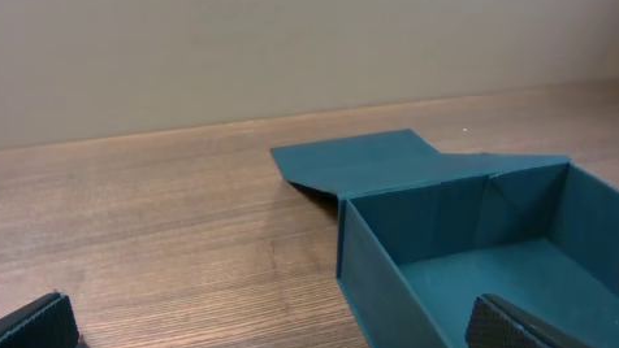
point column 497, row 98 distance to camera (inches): 27.6
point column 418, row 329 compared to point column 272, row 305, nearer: point column 418, row 329
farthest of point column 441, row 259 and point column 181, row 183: point column 181, row 183
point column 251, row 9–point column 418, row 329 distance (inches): 17.9
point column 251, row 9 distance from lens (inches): 21.4
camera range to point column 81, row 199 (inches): 17.3
